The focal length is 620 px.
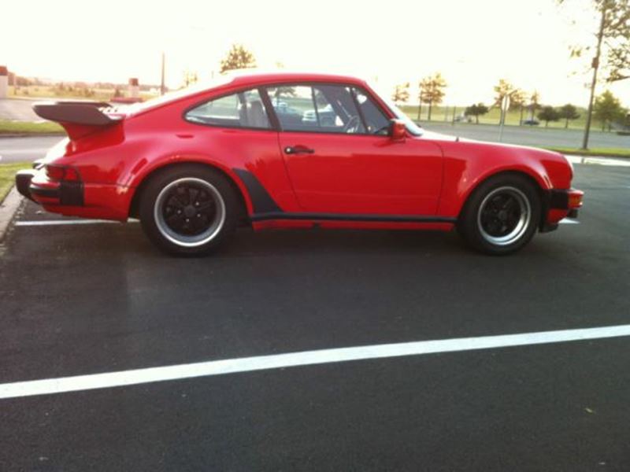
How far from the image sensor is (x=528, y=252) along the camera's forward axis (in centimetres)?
574

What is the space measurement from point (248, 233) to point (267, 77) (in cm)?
163

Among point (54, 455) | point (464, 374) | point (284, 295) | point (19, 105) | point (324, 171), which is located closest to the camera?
point (54, 455)

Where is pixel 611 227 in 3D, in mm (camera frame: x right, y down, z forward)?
(3380, -94, 7062)

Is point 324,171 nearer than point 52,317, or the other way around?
point 52,317

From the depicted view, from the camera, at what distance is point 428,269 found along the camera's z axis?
495 centimetres

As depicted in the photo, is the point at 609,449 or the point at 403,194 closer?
the point at 609,449

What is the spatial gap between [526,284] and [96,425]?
3.34 m

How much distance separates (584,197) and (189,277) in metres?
7.14

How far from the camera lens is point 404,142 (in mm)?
5062

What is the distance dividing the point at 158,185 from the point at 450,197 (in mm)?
2385

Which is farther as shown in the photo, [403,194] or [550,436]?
[403,194]

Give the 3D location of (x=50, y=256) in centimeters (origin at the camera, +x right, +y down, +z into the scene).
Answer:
(-204, 16, 479)

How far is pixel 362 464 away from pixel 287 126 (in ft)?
10.5

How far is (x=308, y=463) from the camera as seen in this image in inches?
88.1

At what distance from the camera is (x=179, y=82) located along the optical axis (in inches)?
2207

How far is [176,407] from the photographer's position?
2602 millimetres

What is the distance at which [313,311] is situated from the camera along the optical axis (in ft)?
12.6

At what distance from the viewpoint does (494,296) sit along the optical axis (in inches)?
170

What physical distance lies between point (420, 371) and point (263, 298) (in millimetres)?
1367

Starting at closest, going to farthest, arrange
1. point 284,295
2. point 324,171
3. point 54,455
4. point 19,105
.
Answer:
point 54,455
point 284,295
point 324,171
point 19,105

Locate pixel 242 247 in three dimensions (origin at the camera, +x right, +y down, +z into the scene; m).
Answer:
(-0.63, 0.10, 5.41)

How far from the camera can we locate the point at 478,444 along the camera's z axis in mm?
2408
